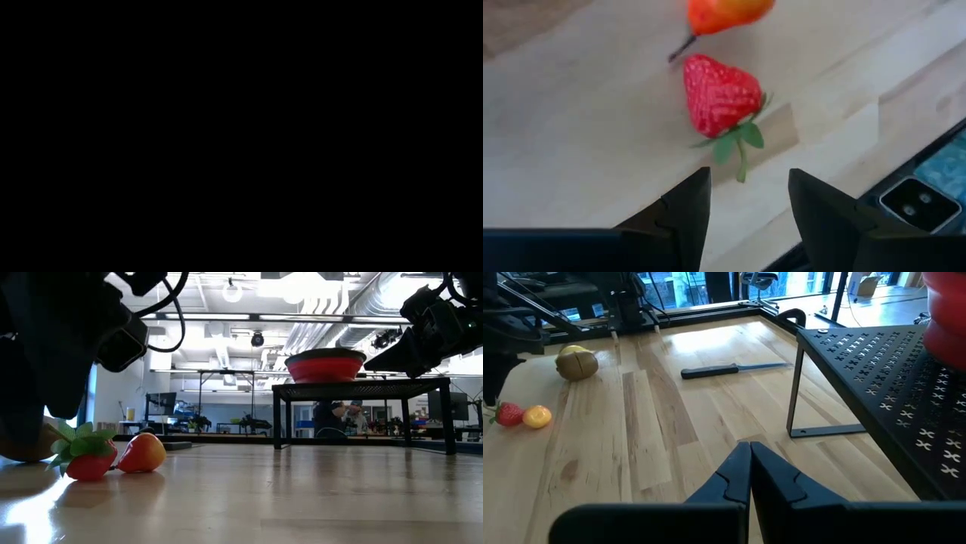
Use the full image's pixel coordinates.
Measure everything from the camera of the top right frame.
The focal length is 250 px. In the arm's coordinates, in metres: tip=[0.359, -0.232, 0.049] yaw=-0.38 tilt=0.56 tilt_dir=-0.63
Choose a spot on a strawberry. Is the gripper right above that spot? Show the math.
Strawberry: pixel (719, 96)
Where the gripper would land: (717, 153)
Gap right in the picture ≈ -0.011 m
Gap up in the picture ≈ 0.040 m
Picture right, in the arm's axes = (cos(yaw), sin(yaw)) = (cos(-0.38), sin(-0.38)) = (0.929, -0.371)
Picture up, in the arm's axes = (-sin(yaw), cos(yaw)) = (0.371, 0.929)
Move = gap right × picture right + gap up × picture up = -0.011 × (0.929, -0.371) + 0.040 × (0.371, 0.929) = (0.005, 0.041) m
Goal = tip + move = (0.359, -0.232) + (0.005, 0.041) = (0.364, -0.191) m
Distance to move = √(0.005² + 0.041²) = 0.041 m
Lined up (within 0.02 m)? 0.041 ≥ 0.02, so no
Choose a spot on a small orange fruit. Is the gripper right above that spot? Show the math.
Small orange fruit: pixel (724, 11)
Where the gripper would land: (717, 153)
Gap right in the picture ≈ -0.008 m (as if seen from straight overhead; perspective puts the point's pixel right of the landing spot)
Gap up in the picture ≈ 0.067 m
Picture right, in the arm's axes = (cos(yaw), sin(yaw)) = (cos(-0.38), sin(-0.38)) = (0.929, -0.371)
Picture up, in the arm's axes = (-sin(yaw), cos(yaw)) = (0.371, 0.929)
Move = gap right × picture right + gap up × picture up = -0.008 × (0.929, -0.371) + 0.067 × (0.371, 0.929) = (0.017, 0.065) m
Goal = tip + move = (0.359, -0.232) + (0.017, 0.065) = (0.376, -0.167) m
Distance to move = √(0.017² + 0.065²) = 0.067 m
Lined up (within 0.02 m)? 0.067 ≥ 0.02, so no
